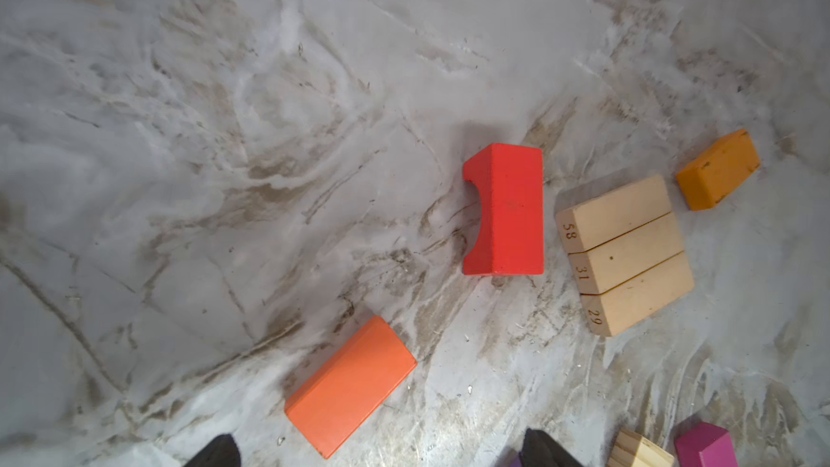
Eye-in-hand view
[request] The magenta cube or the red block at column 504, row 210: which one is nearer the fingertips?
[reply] It would be the red block.
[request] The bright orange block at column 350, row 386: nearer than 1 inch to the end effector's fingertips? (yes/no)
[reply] no
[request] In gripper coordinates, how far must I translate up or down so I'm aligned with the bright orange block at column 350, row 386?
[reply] It's 1.0 inches down.
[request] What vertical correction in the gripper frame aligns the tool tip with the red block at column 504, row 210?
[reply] Move 1.6 inches up.
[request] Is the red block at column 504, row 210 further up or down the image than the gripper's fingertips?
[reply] In the image, the red block at column 504, row 210 appears further up.
